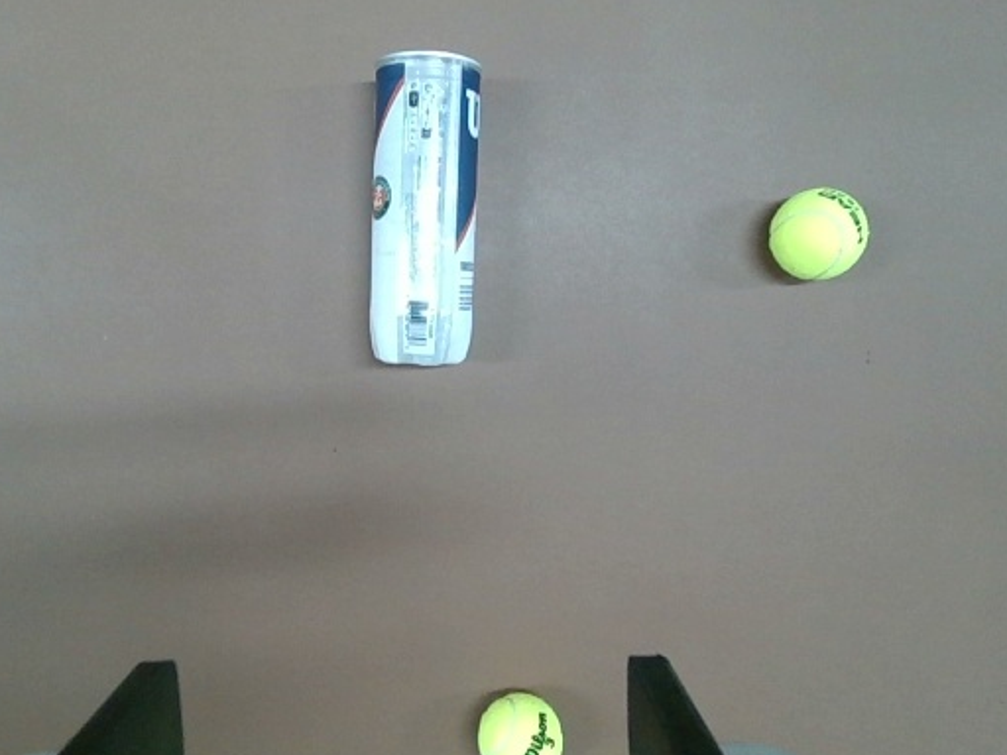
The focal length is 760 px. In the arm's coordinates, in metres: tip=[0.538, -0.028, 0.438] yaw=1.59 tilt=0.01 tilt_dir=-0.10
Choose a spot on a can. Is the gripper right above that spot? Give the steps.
Can: at (425, 89)
Going straight down, the gripper lands at: (436, 399)
Gap right in the picture ≈ -0.002 m
Gap up in the picture ≈ 0.217 m
Picture right, in the arm's axes = (cos(yaw), sin(yaw)) = (cos(1.59), sin(1.59)) = (-0.019, 1.000)
Picture up, in the arm's axes = (-sin(yaw), cos(yaw)) = (-1.000, -0.019)
Move = gap right × picture right + gap up × picture up = -0.002 × (-0.019, 1.000) + 0.217 × (-1.000, -0.019) = (-0.217, -0.006) m
Target = tip + move = (0.538, -0.028) + (-0.217, -0.006) = (0.321, -0.034) m
Distance to move = √((-0.217)² + (-0.006)²) = 0.217 m
Lined up (within 0.02 m)? 0.217 ≥ 0.02, so no
